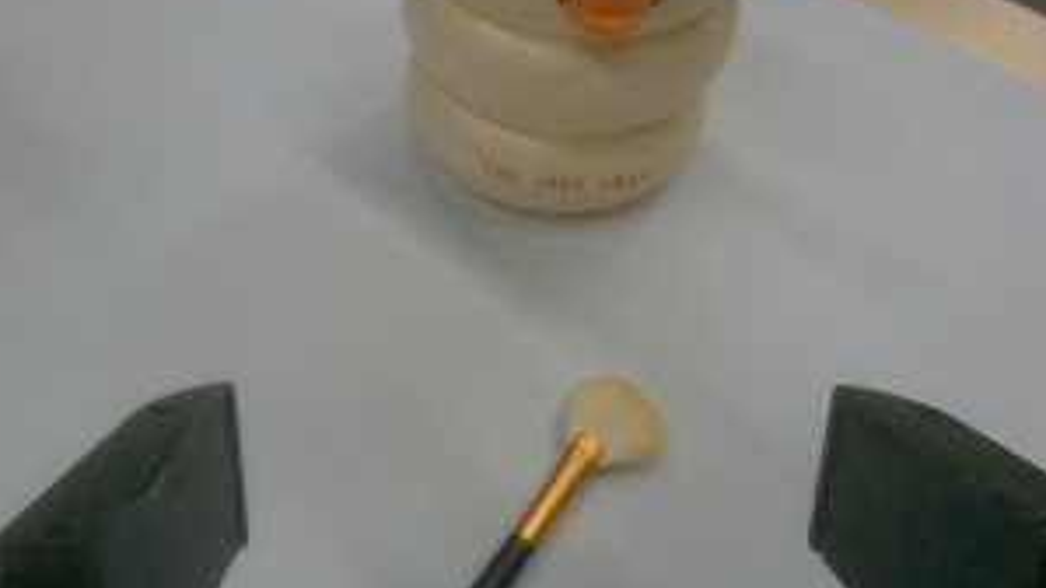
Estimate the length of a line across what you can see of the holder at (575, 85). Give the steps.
Real size ≈ 9.5 cm
Opposite edges: (407, 82), (708, 82)
Size in the image = 708 - 407 = 301 px
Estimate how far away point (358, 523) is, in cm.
19.7
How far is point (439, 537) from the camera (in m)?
0.195
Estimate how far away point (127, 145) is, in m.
0.269
